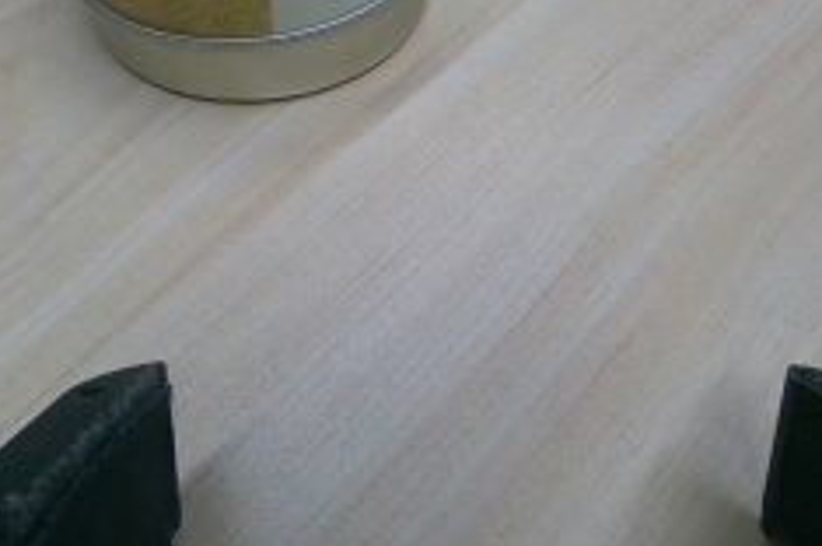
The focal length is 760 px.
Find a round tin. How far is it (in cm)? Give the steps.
Location: (239, 19)
Endpoints: (92, 21), (417, 21)
Span in pixels = 417 - 92 = 325 px
Actual span ~ 5.8 cm
Distance from the camera = focal length * actual span / span in pixels = 760 * 5.8 / 325 = 13.6 cm
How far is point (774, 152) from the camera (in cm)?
13.5
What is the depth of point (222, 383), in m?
0.113
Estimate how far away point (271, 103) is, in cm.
14.0
